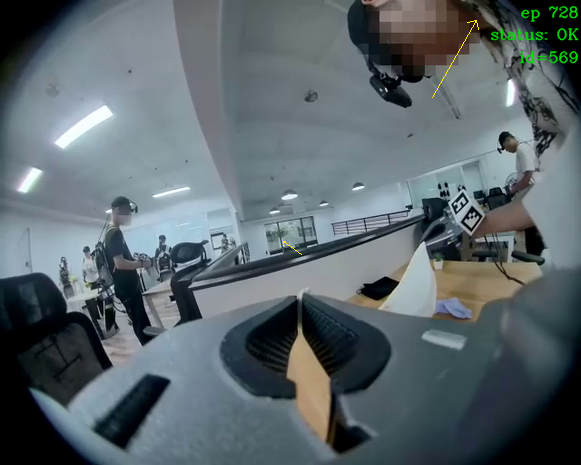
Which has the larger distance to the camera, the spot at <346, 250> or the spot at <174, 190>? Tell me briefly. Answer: the spot at <174, 190>
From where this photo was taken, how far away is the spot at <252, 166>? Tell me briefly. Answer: Somewhere near 4.22 m.
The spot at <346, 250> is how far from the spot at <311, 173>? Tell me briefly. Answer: Somewhere around 5.44 m.
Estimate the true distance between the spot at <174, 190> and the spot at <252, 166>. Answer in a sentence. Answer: It comes to 2.55 m.
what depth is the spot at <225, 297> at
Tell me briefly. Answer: 0.42 m.
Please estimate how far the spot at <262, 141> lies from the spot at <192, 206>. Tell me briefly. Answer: Roughly 3.31 m in a straight line.
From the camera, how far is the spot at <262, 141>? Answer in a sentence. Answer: I'd say 3.20 m.
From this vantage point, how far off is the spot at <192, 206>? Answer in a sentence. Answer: Its depth is about 4.17 m.
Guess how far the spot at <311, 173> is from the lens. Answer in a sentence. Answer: It's 5.45 m away.
